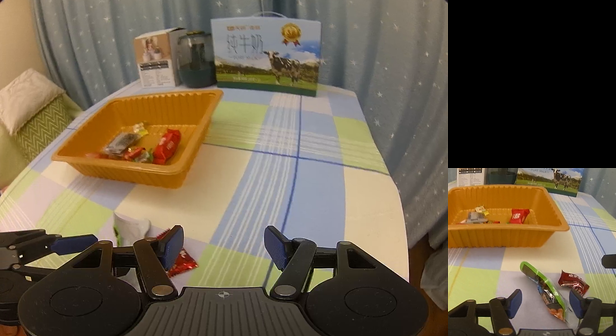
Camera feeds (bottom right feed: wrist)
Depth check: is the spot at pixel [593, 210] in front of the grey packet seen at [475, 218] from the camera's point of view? no
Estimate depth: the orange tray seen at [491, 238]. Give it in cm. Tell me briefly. The distance from the camera to the orange tray seen at [491, 238] is 22.6 cm.
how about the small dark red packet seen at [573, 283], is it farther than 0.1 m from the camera yes
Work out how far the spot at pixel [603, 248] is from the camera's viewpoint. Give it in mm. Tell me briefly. The camera sees the spot at pixel [603, 248] at a depth of 300 mm.
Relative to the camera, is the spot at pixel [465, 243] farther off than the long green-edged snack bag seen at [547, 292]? yes
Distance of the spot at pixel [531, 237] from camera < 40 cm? yes
